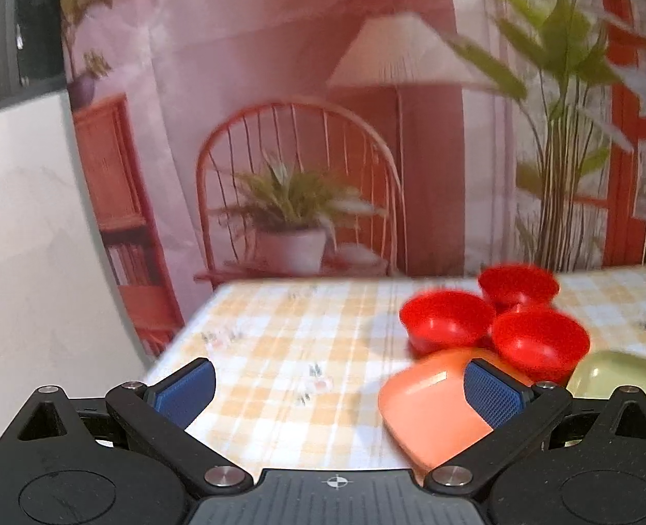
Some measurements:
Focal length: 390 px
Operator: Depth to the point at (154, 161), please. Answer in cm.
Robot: 76.6 centimeters
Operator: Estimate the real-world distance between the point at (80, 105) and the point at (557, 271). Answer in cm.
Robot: 111.8 centimeters
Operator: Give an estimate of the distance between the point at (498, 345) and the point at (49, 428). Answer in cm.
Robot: 40.9 centimeters
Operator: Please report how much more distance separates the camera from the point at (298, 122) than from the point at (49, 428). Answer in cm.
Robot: 58.7 centimeters
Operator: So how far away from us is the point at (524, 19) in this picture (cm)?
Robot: 48.8 centimeters
